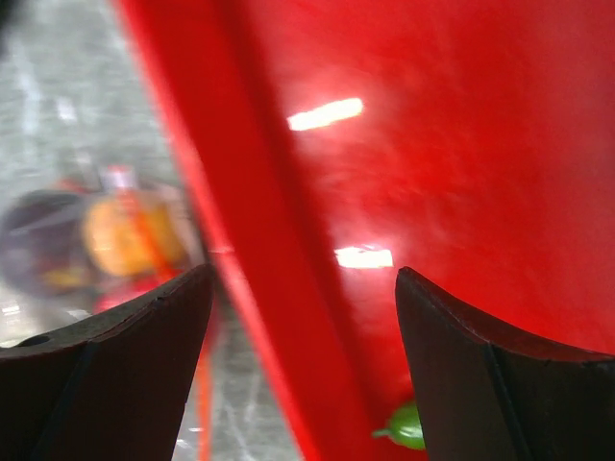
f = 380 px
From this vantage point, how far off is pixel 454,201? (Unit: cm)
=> 24.2 centimetres
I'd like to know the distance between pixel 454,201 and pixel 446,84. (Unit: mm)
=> 72 millimetres
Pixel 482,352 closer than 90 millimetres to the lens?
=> Yes
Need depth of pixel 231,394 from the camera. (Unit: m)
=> 0.359 metres
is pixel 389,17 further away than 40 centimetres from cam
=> No
